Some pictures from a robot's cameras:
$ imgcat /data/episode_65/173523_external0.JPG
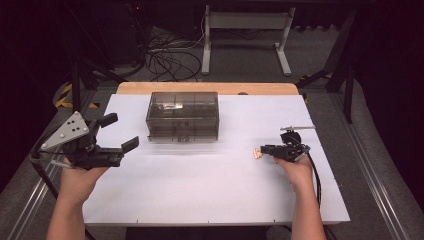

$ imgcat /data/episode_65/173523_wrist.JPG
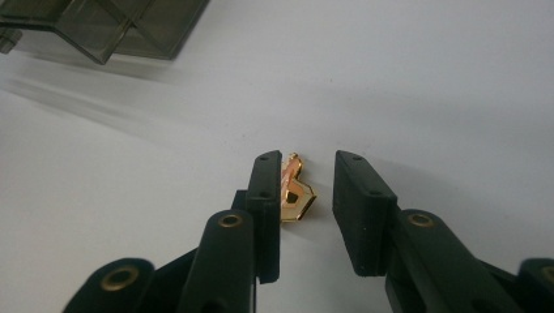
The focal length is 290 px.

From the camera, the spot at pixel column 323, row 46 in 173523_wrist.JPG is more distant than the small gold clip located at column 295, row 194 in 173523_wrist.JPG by 1.8 in.
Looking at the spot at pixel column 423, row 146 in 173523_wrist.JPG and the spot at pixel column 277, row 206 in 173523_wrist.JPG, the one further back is the spot at pixel column 423, row 146 in 173523_wrist.JPG.
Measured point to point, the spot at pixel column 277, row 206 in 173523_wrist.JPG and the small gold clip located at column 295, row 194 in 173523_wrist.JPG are 2.1 in apart.
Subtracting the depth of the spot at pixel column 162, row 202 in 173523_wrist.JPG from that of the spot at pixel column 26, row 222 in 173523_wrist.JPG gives 1.4 in.
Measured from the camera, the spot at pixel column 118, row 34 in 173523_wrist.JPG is 7.0 in away.
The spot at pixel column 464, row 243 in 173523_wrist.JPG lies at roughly 4.2 in from the camera.
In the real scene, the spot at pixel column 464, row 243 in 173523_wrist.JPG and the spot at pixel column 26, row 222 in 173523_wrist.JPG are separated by 10.5 in, point to point.
